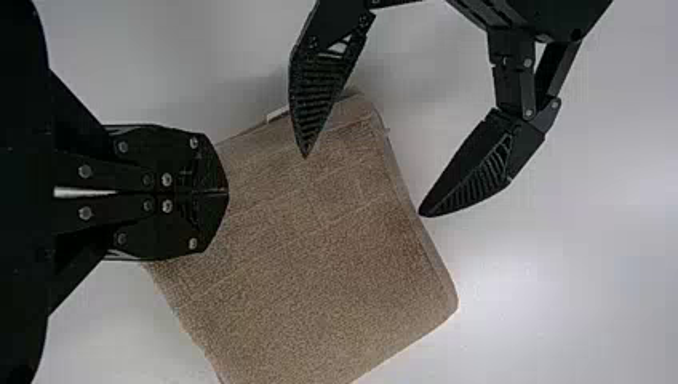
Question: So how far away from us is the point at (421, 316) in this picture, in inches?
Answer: 9.4 in

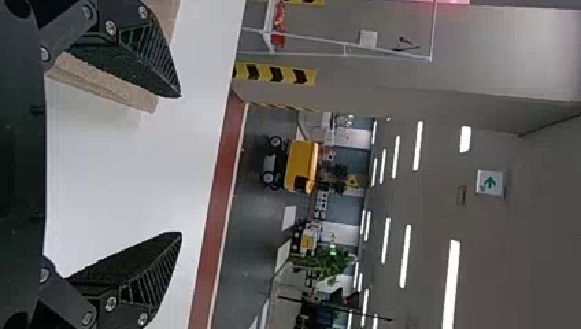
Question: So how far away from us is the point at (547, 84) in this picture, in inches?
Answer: 79.6 in

